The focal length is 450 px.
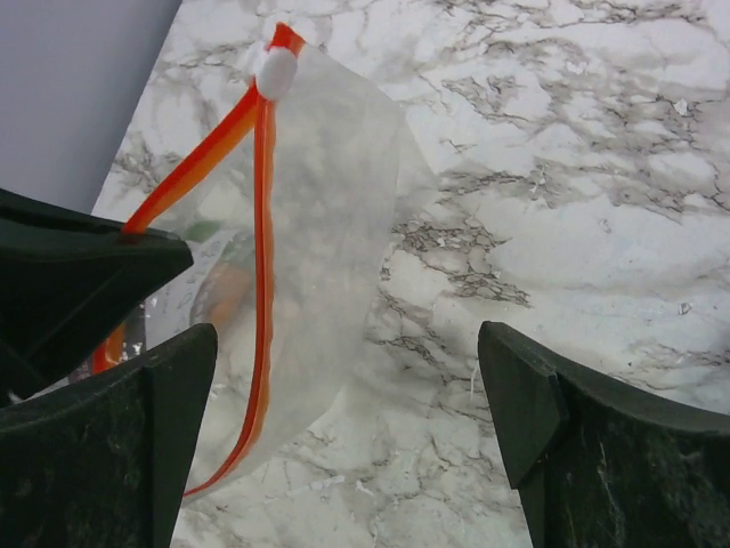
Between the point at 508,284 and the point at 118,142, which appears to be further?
the point at 118,142

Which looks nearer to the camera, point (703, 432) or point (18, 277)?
point (703, 432)

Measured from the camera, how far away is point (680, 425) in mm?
63

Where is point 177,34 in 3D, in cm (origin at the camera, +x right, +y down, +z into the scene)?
(-24.6, -31.3, 57.7)

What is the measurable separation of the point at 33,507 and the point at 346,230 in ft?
1.211

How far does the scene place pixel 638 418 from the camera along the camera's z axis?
6.9cm

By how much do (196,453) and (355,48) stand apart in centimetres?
44.9

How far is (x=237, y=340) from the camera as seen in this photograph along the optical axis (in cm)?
46.1

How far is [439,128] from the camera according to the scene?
41.0cm

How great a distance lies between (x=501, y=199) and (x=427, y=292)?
101 millimetres

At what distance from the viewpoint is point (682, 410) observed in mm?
76

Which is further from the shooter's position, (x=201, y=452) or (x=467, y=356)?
(x=201, y=452)

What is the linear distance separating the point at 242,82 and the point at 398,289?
314mm

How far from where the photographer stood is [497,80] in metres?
0.394

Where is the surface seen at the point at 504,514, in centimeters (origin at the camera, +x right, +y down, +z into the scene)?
(10.5, 18.1, 33.8)

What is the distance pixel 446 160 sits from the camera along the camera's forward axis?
1.319 feet

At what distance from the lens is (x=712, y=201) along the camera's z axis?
1.038ft
